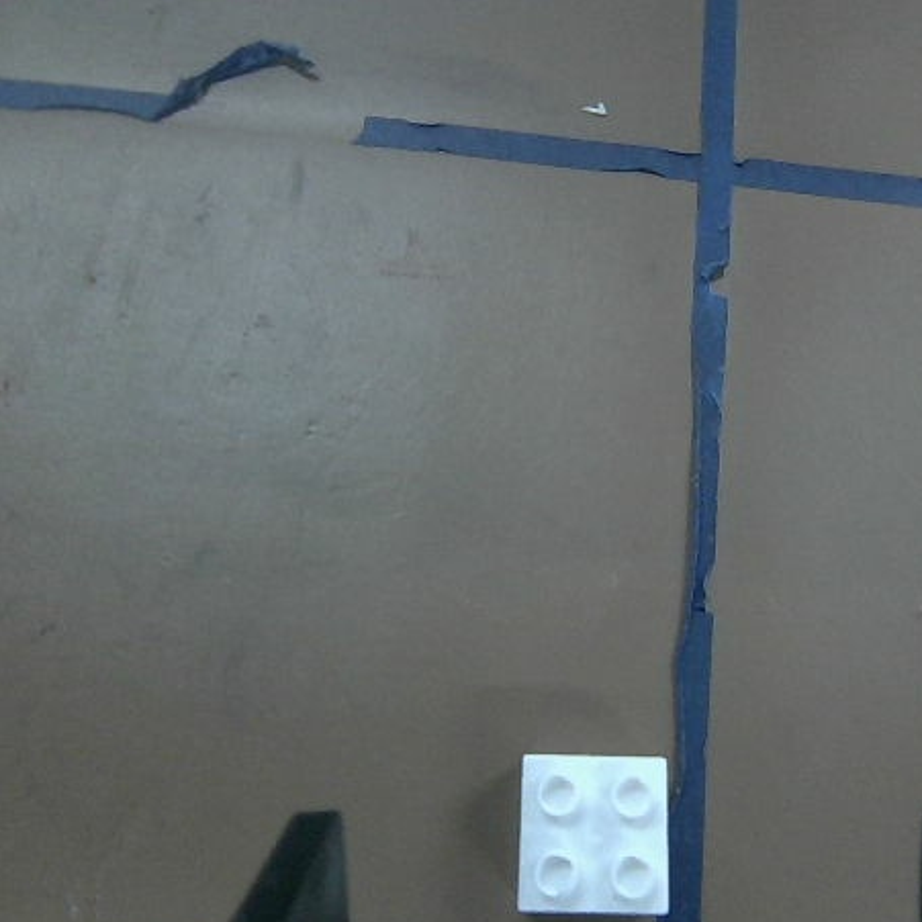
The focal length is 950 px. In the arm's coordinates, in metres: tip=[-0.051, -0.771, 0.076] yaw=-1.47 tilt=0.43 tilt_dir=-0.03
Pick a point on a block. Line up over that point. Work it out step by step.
Block: pixel (591, 847)
Where the gripper would land: (605, 833)
Gap right in the picture ≈ -0.003 m
Gap up in the picture ≈ -0.004 m
Picture right, in the arm's axes = (cos(yaw), sin(yaw)) = (cos(-1.47), sin(-1.47)) = (0.101, -0.995)
Picture up, in the arm's axes = (-sin(yaw), cos(yaw)) = (0.995, 0.101)
Move = gap right * picture right + gap up * picture up = -0.003 * (0.101, -0.995) + (-0.004) * (0.995, 0.101) = (-0.004, 0.003) m
Target = tip + move = (-0.051, -0.771) + (-0.004, 0.003) = (-0.055, -0.768) m
Distance to move = sqrt((-0.004)^2 + 0.003^2) = 0.005 m
Lined up before the move (within 0.02 m)? 0.005 < 0.02, so yes
